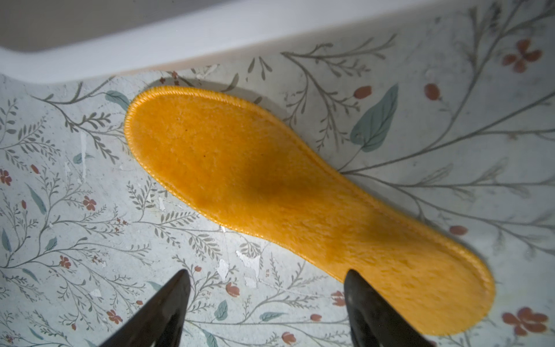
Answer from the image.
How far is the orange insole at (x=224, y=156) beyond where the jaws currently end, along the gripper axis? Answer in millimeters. 51 mm.
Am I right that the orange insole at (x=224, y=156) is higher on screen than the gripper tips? Yes.
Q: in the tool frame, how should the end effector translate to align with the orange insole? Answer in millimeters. Left by 29 mm / up by 41 mm.
